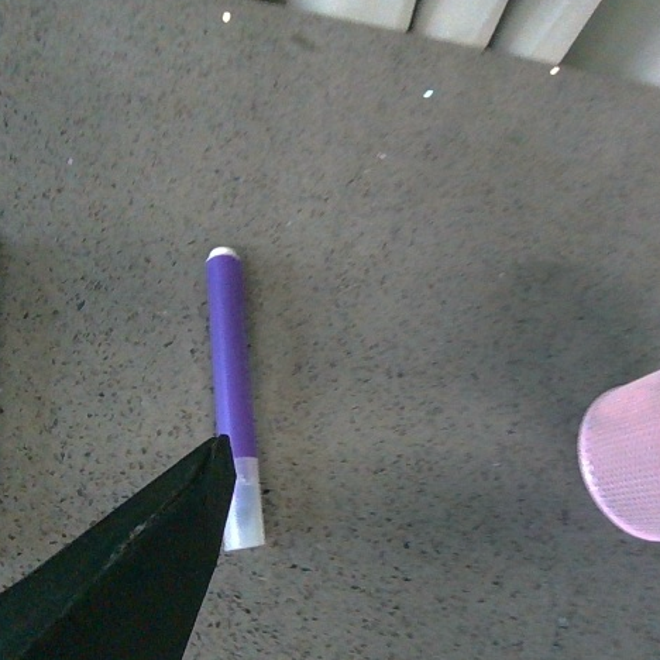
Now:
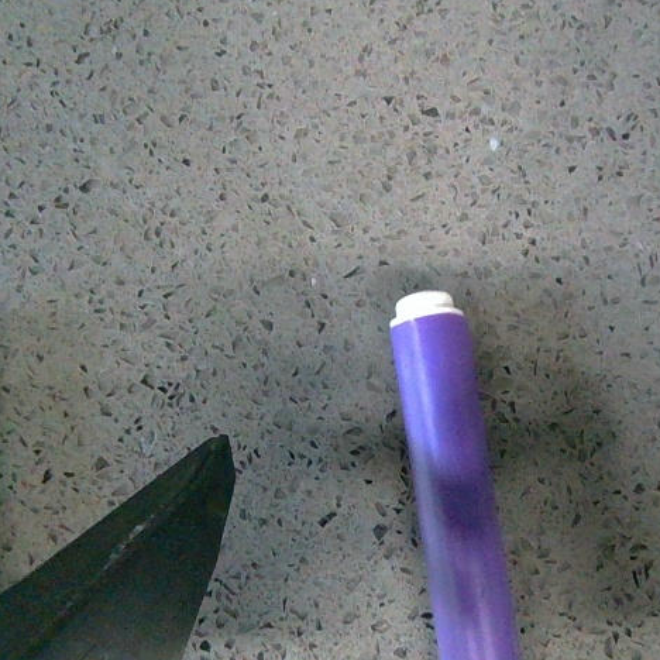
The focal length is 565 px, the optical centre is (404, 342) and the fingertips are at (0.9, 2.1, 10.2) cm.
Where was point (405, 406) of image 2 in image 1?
[210, 299]
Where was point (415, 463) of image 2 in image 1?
[211, 317]
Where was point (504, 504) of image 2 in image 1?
[252, 344]
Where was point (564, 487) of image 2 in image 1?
[281, 340]
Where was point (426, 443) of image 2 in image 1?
[219, 315]
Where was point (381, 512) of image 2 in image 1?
[194, 343]
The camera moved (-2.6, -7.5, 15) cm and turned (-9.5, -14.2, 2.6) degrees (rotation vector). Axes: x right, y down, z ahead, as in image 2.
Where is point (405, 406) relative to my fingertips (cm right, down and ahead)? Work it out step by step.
In image 1: (210, 299)
Lens distortion: small
Without the rotation = (210, 299) rotated by (9.5, 14.2, -2.6) degrees = (351, 213)
Shift in y = 213 - 406 = -193 px
Pixels from centre = 213 - 342 = -129 px
Depth = (focal length * move down - pixels from centre * move ahead) / shift = (565 * (-7.5) - (-129) * 15) / (-193) = (-4237.5 - (-1935)) / (-193) = -2302.5 / (-193) = 11.9 cm
Right of the camera = (x - centre x) * depth / focal length = (405 - 404) * 11.9 / 565 = 0.0 cm
Down from the camera = (y - centre y) * depth / focal length = (406 - 342) * 11.9 / 565 = 1.3 cm
From the fingertips = (right, down, depth) - fingertips = (0.0, 1.3, 11.9) - (0.9, 2.1, 10.2) = (-0.9, -0.8, 1.7) cm
If I closed now, would that point be between the fingertips? no
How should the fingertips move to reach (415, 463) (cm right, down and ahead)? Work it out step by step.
In image 1: (211, 317)
Lens distortion: small
Without the rotation = (211, 317) rotated by (9.5, 14.2, -2.6) degrees = (353, 230)
Shift in y = 230 - 463 = -233 px
Pixels from centre = 230 - 342 = -112 px
Depth = (focal length * move down - pixels from centre * move ahead) / shift = (565 * (-7.5) - (-112) * 15) / (-233) = (-4237.5 - (-1680)) / (-233) = -2557.5 / (-233) = 11.0 cm
Right of the camera = (x - centre x) * depth / focal length = (415 - 404) * 11.0 / 565 = 0.2 cm
Down from the camera = (y - centre y) * depth / focal length = (463 - 342) * 11.0 / 565 = 2.4 cm
From the fingertips = (right, down, depth) - fingertips = (0.2, 2.4, 11.0) - (0.9, 2.1, 10.2) = (-0.7, 0.3, 0.8) cm
If I closed now, would that point be between the fingertips? maybe
